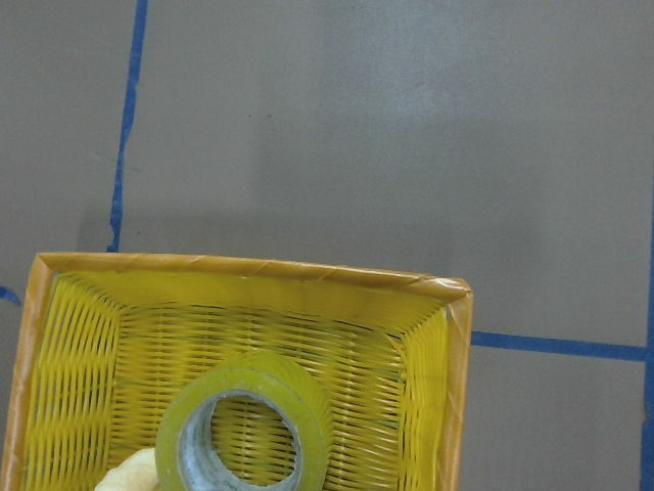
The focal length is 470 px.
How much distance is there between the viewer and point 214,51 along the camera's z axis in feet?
1.254

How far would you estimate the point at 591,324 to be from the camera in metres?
0.333

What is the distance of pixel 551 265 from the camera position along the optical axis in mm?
339

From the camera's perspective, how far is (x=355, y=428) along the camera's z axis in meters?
0.337

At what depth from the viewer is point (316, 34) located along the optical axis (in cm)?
37.3

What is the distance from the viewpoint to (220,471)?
1.109ft

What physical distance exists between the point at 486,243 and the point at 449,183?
0.172 ft

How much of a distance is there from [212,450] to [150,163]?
0.226 m

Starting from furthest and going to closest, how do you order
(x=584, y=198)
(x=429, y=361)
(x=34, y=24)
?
(x=34, y=24)
(x=584, y=198)
(x=429, y=361)

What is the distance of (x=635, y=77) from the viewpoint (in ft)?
1.126

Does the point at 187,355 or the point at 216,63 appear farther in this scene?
the point at 216,63

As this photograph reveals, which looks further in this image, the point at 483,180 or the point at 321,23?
the point at 321,23

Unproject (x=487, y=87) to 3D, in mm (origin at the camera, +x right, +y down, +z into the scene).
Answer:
(120, -117, 355)

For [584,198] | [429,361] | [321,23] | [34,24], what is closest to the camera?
[429,361]

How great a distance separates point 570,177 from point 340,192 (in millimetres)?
168

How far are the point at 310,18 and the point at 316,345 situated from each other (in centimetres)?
25.4

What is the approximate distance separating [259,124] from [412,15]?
0.477 ft

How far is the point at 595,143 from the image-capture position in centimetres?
34.3

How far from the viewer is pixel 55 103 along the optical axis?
15.55 inches

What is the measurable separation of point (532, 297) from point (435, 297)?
0.335ft

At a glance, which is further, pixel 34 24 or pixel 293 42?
pixel 34 24

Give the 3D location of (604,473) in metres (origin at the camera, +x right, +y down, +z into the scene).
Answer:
(0.191, 0.158, 0.325)

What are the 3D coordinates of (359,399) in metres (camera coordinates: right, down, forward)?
(0.022, 0.111, 0.337)
